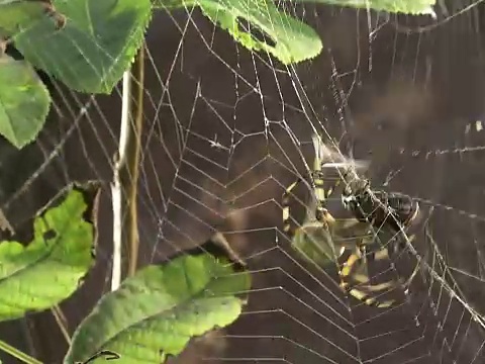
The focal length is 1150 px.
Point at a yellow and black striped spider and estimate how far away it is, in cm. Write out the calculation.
Location: (351, 232)
Endpoints: (312, 139), (393, 302)
Apparent span = sqrt((393 - 312)^2 + (302 - 139)^2) = 182 px
Physical span ≈ 3.8 cm
Depth = focal length * physical span / apparent span = 1150 * 3.8 / 182 = 24.0 cm
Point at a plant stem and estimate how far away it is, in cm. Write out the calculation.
Location: (133, 166)
Endpoints: (129, 275), (143, 44)
Apparent span = sqrt((143 - 129)^2 + (275 - 44)^2) = 231 px
Physical span ≈ 5.2 cm
Depth = focal length * physical span / apparent span = 1150 * 5.2 / 231 = 25.9 cm
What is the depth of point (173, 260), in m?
0.251
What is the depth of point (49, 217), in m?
0.257
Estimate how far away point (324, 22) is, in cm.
22.9
